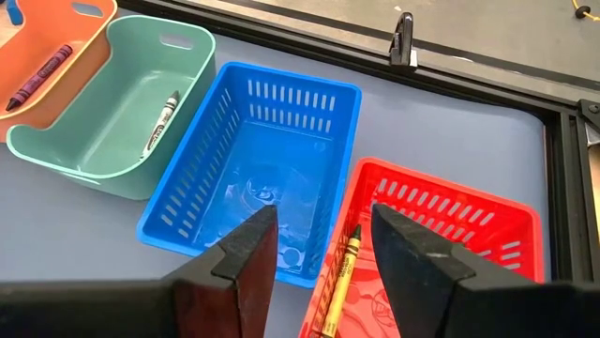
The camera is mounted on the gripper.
For this photo, is the red basket at [483, 208] or point [252, 288] closer to the camera?
point [252, 288]
For this photo, is the yellow crayon at [344, 278] or the purple crayon at [38, 77] closer to the camera?
yellow crayon
For this photo, is point [301, 187] or point [159, 91] closer to the camera?
point [301, 187]
For this photo, is point [499, 144] or point [467, 57] closer to the camera?
point [499, 144]
Check whether the distance from the camera to point [193, 210] exceeds 40 centimeters. Yes or no?
no
